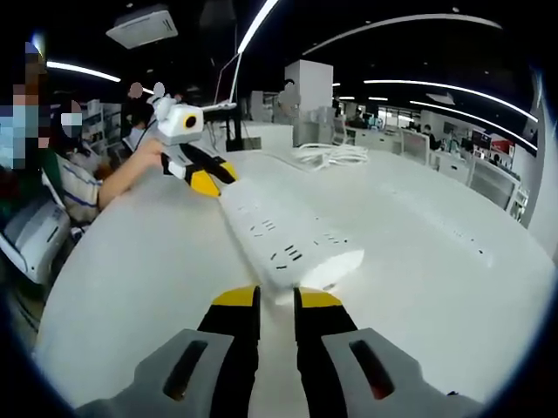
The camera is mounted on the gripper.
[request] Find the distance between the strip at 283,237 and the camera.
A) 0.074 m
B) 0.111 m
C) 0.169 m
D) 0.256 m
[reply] C) 0.169 m
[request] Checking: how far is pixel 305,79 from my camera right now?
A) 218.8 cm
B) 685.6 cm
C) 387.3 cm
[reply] C) 387.3 cm
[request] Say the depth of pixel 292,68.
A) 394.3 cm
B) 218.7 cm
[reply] A) 394.3 cm
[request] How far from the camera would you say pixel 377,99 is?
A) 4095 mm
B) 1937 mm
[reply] A) 4095 mm
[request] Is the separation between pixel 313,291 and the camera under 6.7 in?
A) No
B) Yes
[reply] B) Yes
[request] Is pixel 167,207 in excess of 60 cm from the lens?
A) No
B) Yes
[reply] A) No
